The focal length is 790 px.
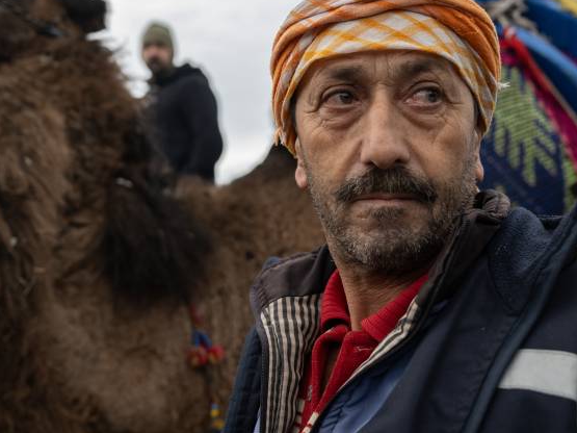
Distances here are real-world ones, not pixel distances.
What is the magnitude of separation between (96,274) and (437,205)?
178cm

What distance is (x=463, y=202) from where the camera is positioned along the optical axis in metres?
1.24

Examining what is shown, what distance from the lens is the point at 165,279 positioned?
2753mm

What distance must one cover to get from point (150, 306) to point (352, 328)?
154cm

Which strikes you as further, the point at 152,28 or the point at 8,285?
the point at 152,28

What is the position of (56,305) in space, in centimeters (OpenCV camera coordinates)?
(-75, 28, 259)

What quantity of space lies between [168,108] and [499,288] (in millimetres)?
3802

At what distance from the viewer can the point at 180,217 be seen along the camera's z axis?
2.93 metres

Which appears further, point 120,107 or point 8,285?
point 120,107

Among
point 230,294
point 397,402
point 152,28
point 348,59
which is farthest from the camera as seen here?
point 152,28

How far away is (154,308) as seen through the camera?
9.06ft

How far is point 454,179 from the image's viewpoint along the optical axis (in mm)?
1222

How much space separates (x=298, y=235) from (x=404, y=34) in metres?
1.90

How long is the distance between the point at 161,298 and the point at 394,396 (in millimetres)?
1871

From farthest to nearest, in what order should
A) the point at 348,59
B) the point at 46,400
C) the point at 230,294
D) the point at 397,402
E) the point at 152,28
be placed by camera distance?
the point at 152,28 > the point at 230,294 > the point at 46,400 > the point at 348,59 > the point at 397,402

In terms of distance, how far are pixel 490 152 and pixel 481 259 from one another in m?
1.50

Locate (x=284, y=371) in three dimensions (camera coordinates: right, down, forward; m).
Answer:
(-0.01, 0.26, 1.35)

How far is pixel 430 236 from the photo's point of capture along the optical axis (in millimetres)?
1205

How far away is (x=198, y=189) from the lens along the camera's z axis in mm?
3369

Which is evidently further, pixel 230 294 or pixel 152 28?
pixel 152 28

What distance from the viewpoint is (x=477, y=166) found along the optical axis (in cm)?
133

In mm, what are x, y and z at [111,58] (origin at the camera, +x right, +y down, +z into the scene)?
(-735, -656, 3246)

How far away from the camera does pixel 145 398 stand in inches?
101
